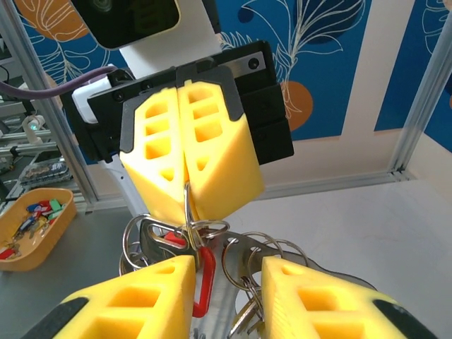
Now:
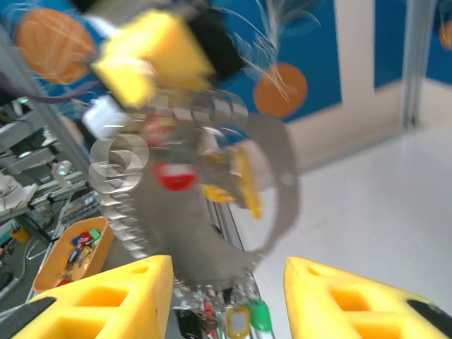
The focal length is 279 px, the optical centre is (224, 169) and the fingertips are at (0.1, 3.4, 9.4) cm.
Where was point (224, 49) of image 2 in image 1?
[273, 119]
